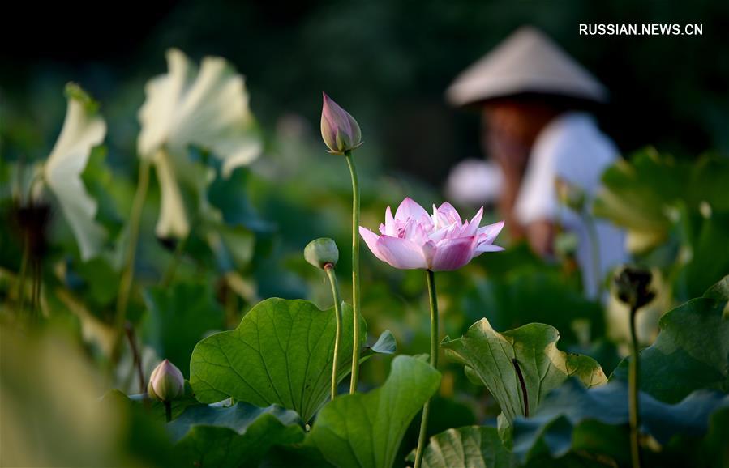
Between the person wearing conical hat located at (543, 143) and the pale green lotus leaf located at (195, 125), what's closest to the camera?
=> the pale green lotus leaf
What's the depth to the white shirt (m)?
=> about 3.51m
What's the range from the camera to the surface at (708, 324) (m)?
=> about 1.58m
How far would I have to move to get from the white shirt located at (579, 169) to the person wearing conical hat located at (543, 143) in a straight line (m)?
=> about 0.53m
